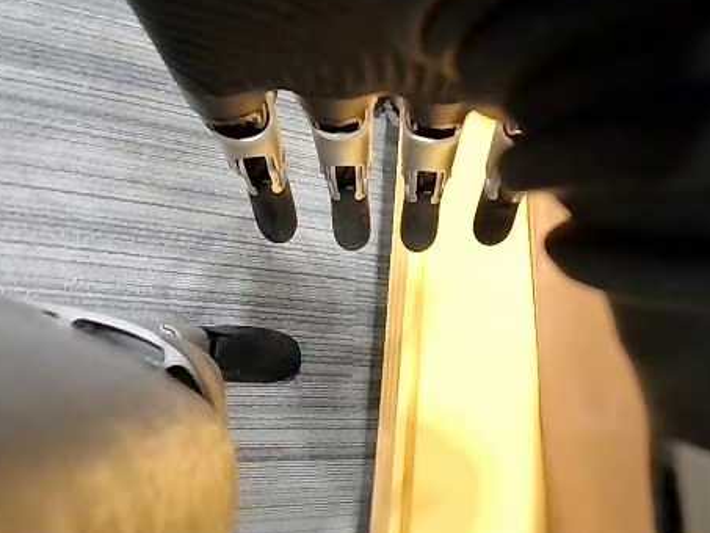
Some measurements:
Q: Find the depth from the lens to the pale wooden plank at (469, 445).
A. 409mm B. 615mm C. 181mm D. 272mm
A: A
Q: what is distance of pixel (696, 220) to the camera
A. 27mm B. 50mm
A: B
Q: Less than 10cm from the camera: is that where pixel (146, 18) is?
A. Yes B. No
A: A
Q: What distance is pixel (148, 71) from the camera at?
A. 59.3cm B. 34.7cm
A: A
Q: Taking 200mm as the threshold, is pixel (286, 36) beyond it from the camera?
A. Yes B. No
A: B
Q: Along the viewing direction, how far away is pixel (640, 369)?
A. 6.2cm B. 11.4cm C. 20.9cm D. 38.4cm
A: A
